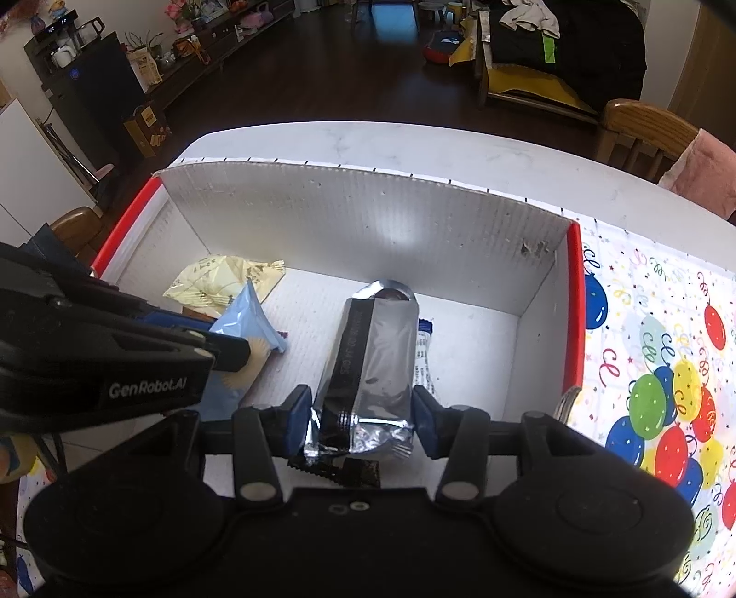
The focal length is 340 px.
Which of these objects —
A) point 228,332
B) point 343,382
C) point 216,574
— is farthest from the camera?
point 228,332

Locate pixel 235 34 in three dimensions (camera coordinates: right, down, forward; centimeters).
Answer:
(-112.3, -248.5, 214.1)

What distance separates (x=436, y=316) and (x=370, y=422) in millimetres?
132

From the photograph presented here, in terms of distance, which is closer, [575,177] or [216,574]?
[216,574]

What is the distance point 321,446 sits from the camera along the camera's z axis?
12.7 cm

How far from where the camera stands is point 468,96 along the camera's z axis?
5.191 ft

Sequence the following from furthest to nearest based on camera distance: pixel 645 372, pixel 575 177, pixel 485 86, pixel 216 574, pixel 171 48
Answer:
pixel 171 48, pixel 485 86, pixel 575 177, pixel 645 372, pixel 216 574

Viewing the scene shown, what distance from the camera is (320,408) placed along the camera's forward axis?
13.7cm

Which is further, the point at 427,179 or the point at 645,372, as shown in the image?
the point at 645,372

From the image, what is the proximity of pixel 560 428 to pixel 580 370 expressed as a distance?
0.162ft

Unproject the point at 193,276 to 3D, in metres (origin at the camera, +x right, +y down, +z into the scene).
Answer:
(-0.119, -0.026, 0.222)

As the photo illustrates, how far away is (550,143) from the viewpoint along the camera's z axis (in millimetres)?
1339

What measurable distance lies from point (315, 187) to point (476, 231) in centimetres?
9.7

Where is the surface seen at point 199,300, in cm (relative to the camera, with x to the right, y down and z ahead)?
(-11.2, -0.9, 22.0)

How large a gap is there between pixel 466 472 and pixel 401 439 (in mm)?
68

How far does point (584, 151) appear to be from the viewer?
1.30 metres

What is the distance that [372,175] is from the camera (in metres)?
0.17

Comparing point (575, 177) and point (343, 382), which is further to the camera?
point (575, 177)

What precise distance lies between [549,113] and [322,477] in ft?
6.67

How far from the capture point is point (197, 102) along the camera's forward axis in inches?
77.70

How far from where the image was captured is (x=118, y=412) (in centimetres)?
6.8

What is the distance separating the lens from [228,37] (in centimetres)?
207.9

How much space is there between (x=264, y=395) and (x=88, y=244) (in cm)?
45.4
